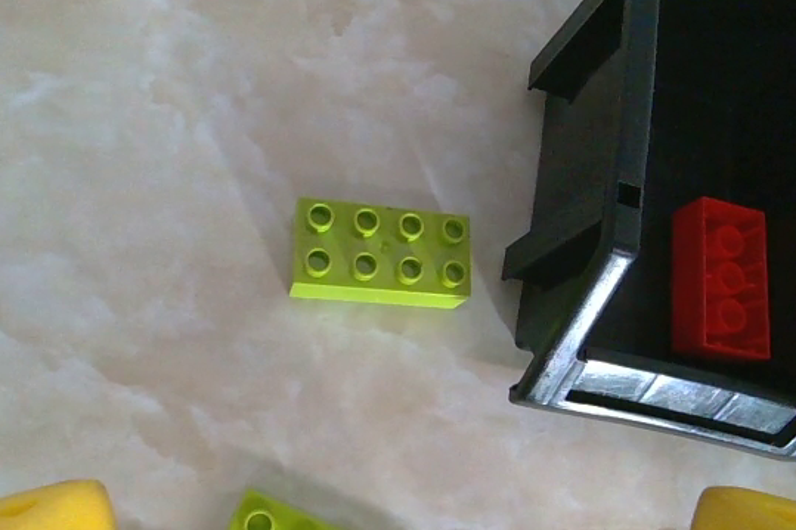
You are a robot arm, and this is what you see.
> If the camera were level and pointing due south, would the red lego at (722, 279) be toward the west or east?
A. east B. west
B.
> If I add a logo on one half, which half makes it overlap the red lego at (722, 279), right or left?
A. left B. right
B.
